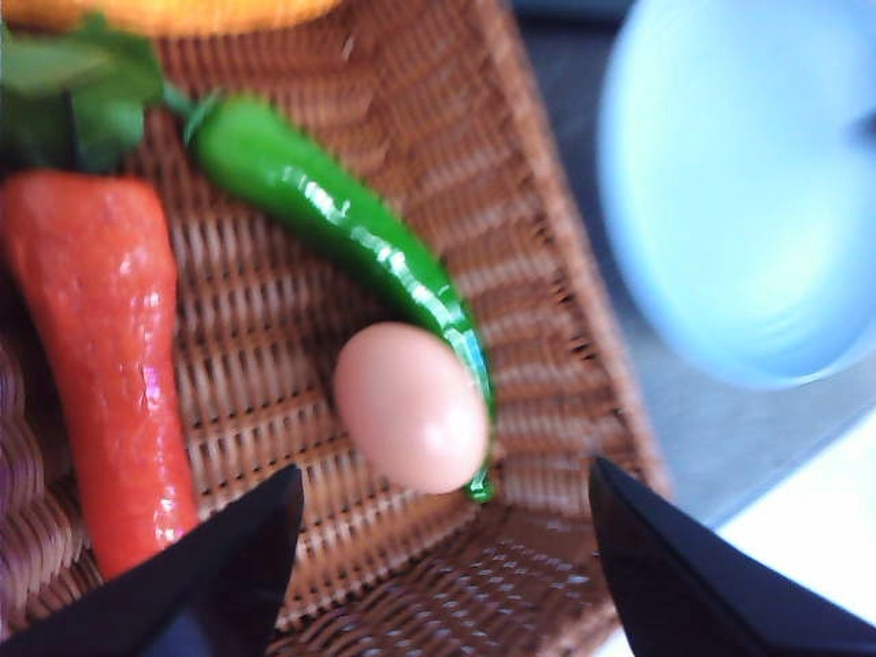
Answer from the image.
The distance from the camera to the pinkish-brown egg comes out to 19.1 cm.
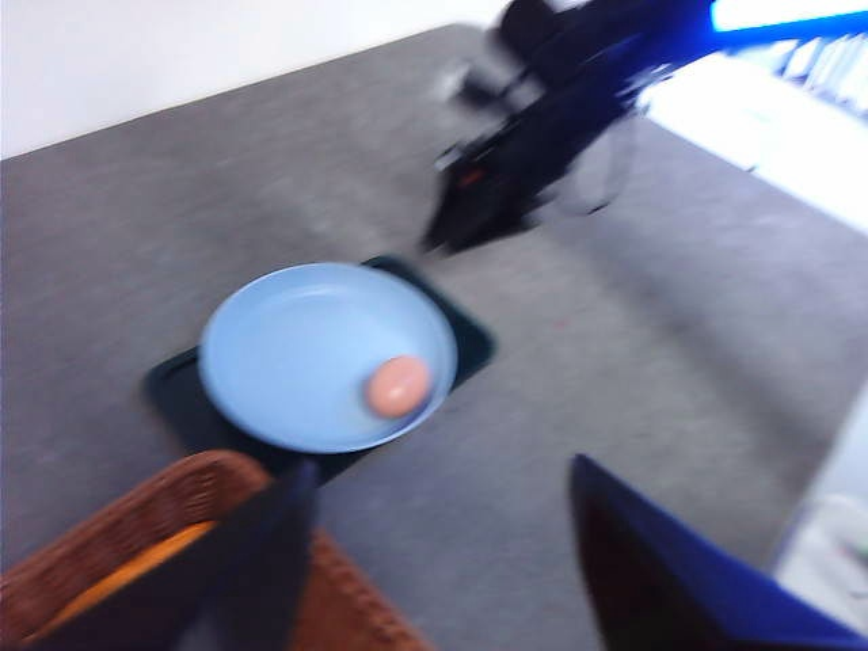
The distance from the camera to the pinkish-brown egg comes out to 49.0 cm.
